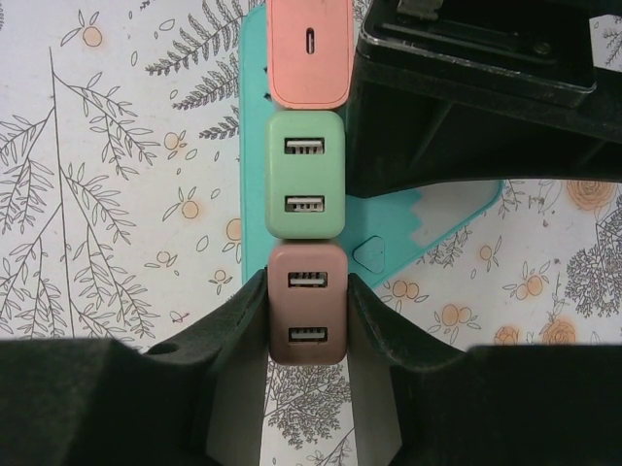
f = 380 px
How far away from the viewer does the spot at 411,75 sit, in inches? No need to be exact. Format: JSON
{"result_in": 3}

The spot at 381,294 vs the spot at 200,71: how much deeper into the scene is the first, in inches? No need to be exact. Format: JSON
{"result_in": 1}

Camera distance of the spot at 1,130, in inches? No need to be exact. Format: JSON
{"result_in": 7}

